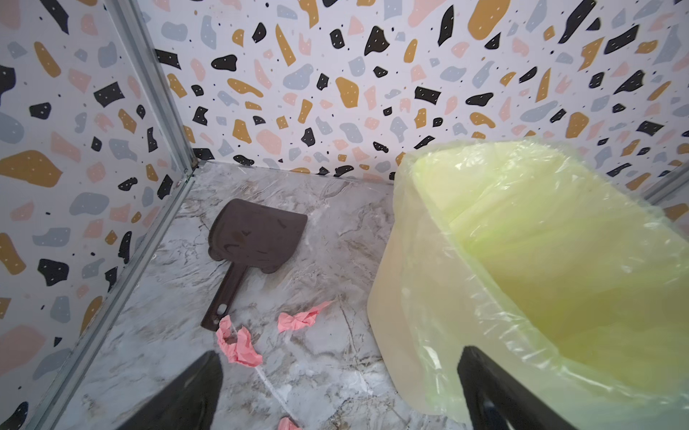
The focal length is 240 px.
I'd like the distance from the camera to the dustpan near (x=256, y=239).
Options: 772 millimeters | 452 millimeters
452 millimeters
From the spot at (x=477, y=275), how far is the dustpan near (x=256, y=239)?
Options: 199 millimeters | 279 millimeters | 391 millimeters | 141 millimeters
391 millimeters
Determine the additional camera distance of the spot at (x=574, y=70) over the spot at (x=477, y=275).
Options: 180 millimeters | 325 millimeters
325 millimeters
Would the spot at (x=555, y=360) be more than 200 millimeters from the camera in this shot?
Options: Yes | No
No
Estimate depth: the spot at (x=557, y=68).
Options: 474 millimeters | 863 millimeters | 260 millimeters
474 millimeters
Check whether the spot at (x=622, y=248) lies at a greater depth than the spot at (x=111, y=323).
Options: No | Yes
No
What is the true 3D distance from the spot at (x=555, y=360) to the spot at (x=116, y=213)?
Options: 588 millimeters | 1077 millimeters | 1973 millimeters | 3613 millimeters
588 millimeters
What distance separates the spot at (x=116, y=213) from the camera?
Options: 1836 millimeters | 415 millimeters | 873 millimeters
415 millimeters
